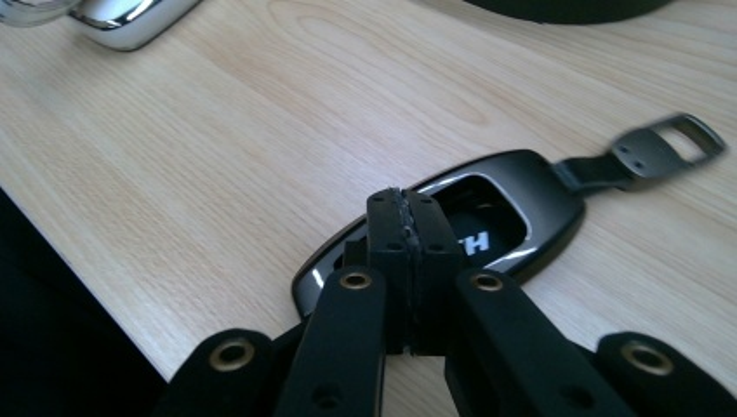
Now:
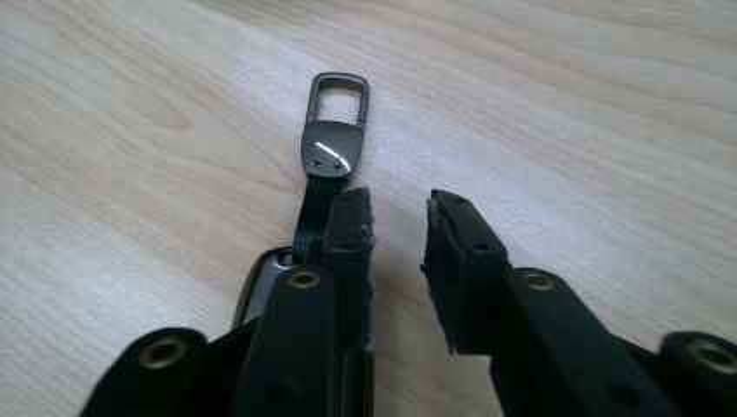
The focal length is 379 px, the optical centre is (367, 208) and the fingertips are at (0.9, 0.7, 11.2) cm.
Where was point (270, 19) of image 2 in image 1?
[554, 49]
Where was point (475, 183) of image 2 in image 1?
out of view
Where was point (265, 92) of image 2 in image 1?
[558, 105]
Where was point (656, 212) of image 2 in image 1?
out of view
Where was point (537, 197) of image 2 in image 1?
out of view
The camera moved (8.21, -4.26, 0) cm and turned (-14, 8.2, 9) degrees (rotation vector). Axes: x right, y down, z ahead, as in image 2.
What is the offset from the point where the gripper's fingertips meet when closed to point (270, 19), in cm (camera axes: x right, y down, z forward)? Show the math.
In image 1: (554, 49)
Lens distortion: small
Without the rotation = (554, 49) rotated by (14, -8.2, -9) degrees = (477, -88)
Disparity in x = 477 - 270 = 207 px
Pixels from centre = 477 - 367 = 110 px
Depth = (focal length * move right - pixels from centre * move ahead) / disparity = (379 * 8.21 - 110 * 0) / 207 = (3111.59 - 0) / 207 = 3111.59 / 207 = 15.0 cm
Right of the camera = (x - centre x) * depth / focal length = (270 - 367) * 15.0 / 379 = -3.8 cm
Down from the camera = (y - centre y) * depth / focal length = (19 - 208) * 15.0 / 379 = -7.5 cm
From the fingertips = (right, down, depth) - fingertips = (-3.8, -7.5, 15.0) - (0.9, 0.7, 11.2) = (-4.7, -8.2, 3.8) cm
Between the fingers? no
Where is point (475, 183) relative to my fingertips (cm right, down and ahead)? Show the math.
In image 1: out of view, so can't triangulate
Depth by eye ≈ 13.4 cm
Right of the camera = (x - centre x) * depth / focal length = (475 - 367) * 13.4 / 379 = 3.8 cm
Down from the camera = (y - centre y) * depth / focal length = (183 - 208) * 13.4 / 379 = -0.9 cm
From the fingertips = (right, down, depth) - fingertips = (3.8, -0.9, 13.4) - (0.9, 0.7, 11.2) = (2.9, -1.6, 2.2) cm
Between the fingers? no
